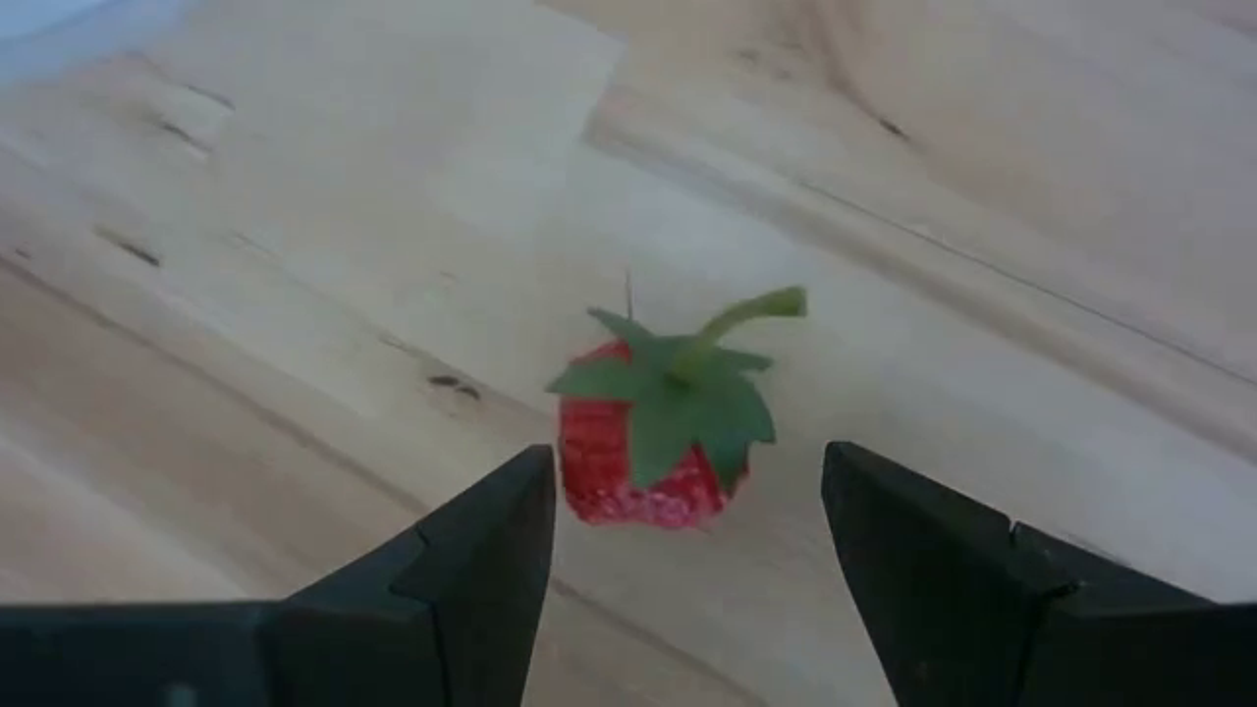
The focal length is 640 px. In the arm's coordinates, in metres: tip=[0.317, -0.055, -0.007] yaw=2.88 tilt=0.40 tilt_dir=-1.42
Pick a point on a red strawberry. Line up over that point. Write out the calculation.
Red strawberry: at (658, 423)
Where the gripper would land: (695, 467)
Error right in the picture: about -0.005 m
Error up in the picture: about 0.009 m
Picture right, in the arm's axes = (cos(yaw), sin(yaw)) = (cos(2.88), sin(2.88)) = (-0.966, 0.259)
Picture up, in the arm's axes = (-sin(yaw), cos(yaw)) = (-0.259, -0.966)
Move = error right * picture right + error up * picture up = -0.005 * (-0.966, 0.259) + 0.009 * (-0.259, -0.966) = (0.002, -0.010) m
New position = tip + move = (0.317, -0.055) + (0.002, -0.010) = (0.319, -0.065) m
Length of the move = sqrt(0.002^2 + (-0.010)^2) = 0.010 m
Lined up already (within 0.02 m)? 0.010 < 0.02, so yes
